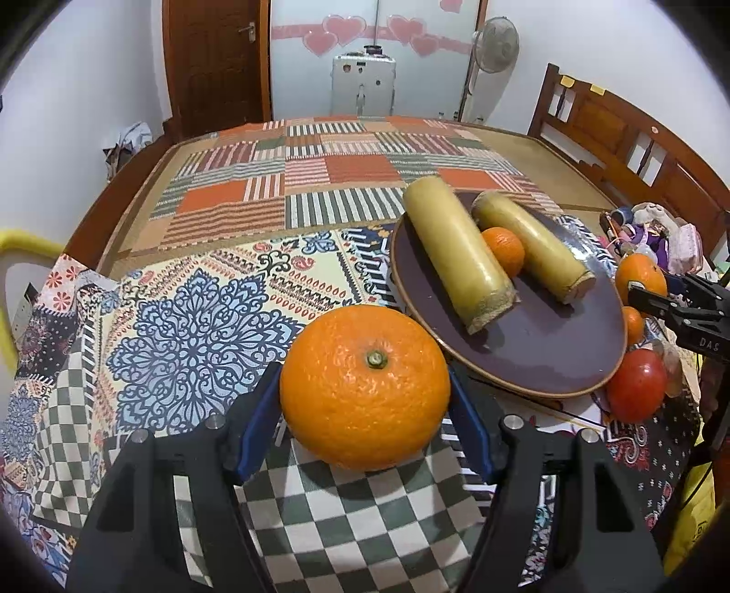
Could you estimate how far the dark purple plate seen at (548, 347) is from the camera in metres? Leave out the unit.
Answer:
0.150
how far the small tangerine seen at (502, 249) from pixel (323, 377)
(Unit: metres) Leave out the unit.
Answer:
0.138
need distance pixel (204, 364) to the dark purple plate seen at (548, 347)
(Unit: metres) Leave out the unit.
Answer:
0.213
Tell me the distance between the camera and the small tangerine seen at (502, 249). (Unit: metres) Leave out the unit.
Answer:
0.162
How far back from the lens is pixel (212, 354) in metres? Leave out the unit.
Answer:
0.148
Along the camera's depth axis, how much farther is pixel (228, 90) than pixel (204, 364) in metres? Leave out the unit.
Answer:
1.568
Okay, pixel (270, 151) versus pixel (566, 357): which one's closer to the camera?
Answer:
pixel (566, 357)
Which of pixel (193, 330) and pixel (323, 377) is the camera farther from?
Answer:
pixel (193, 330)
